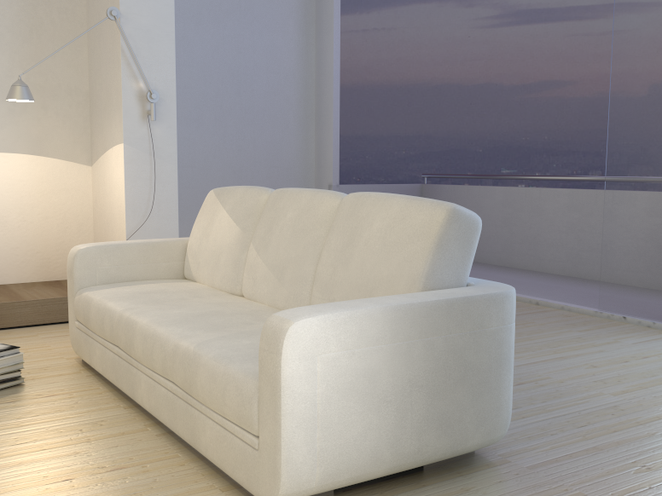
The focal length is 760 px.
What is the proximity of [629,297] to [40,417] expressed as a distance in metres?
3.51

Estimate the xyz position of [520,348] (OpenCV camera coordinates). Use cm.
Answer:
(100, 53, 399)

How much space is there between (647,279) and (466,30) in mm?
6355

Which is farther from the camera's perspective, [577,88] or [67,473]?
[577,88]

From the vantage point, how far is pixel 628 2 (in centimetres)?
462

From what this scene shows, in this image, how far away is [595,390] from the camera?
10.7ft

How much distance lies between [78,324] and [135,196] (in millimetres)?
1323

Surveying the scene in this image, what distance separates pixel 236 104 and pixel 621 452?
5.32m

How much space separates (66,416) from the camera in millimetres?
2858

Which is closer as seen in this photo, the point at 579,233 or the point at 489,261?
the point at 579,233

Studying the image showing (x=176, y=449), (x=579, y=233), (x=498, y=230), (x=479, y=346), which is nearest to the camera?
(x=479, y=346)

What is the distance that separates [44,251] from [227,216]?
213cm

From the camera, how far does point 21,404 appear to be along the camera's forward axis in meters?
3.00

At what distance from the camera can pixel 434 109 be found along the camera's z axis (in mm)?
10383

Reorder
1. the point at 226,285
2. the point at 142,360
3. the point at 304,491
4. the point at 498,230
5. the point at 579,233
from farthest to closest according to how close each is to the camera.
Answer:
the point at 498,230
the point at 579,233
the point at 226,285
the point at 142,360
the point at 304,491

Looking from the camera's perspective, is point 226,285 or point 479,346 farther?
point 226,285

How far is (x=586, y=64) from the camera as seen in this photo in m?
9.77

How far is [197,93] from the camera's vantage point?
6875 mm

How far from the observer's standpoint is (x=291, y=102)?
742 cm

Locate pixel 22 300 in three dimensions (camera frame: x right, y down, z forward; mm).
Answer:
(-1810, 308, 4406)

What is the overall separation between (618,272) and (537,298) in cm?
70

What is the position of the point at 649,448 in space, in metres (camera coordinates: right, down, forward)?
(1.09, 0.69, 2.58)

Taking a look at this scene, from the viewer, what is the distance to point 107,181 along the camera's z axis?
4946 mm
